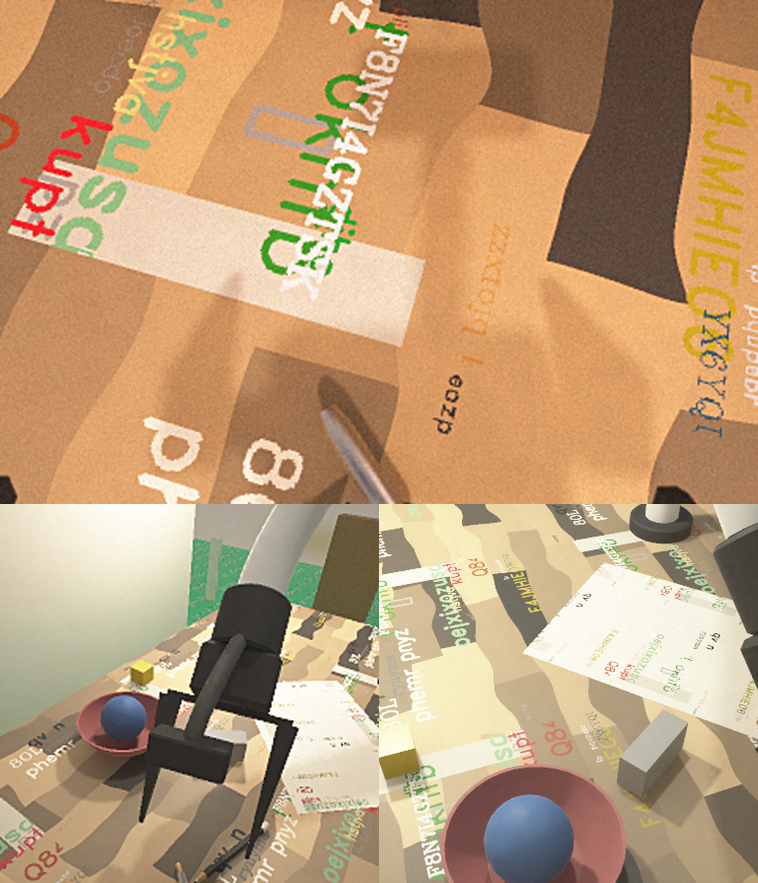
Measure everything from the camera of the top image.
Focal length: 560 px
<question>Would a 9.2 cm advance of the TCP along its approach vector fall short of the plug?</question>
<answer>nope</answer>
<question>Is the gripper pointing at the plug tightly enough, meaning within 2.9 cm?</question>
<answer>nope</answer>
